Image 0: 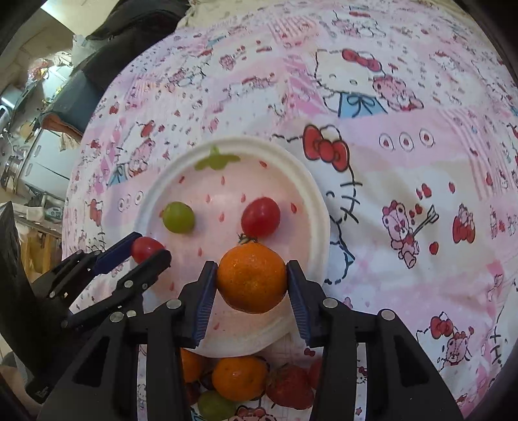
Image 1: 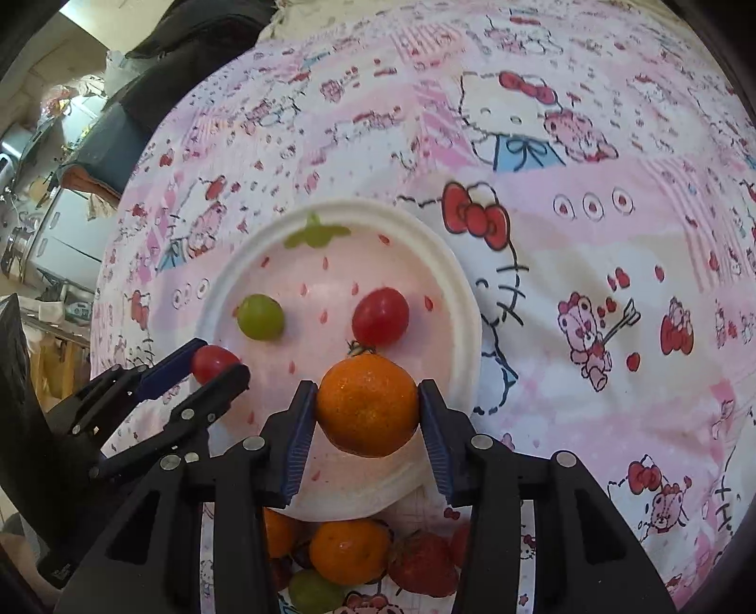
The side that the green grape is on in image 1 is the left.
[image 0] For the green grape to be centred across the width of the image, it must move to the right.
